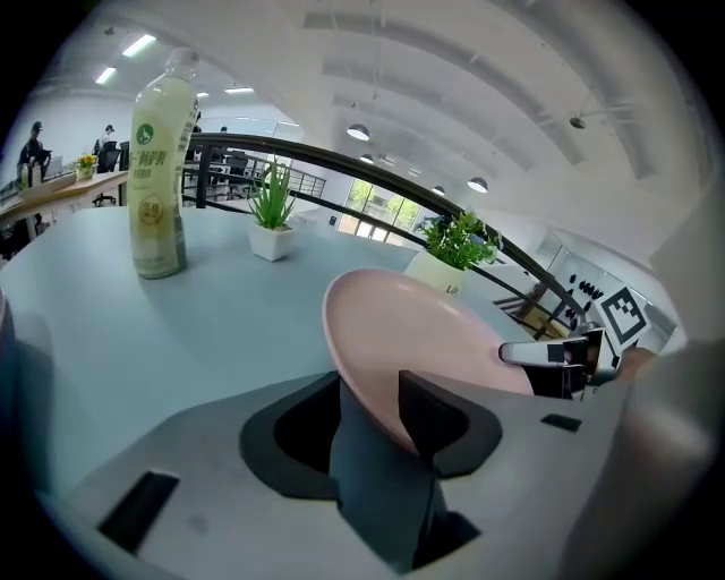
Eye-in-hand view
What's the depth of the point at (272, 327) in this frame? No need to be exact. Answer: 139mm
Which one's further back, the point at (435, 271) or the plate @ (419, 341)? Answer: the point at (435, 271)
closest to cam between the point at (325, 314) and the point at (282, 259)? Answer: the point at (325, 314)
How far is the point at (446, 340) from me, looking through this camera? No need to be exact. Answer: 190mm
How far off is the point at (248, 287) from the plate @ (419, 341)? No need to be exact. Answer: 189mm
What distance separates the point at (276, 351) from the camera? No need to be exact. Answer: 122mm
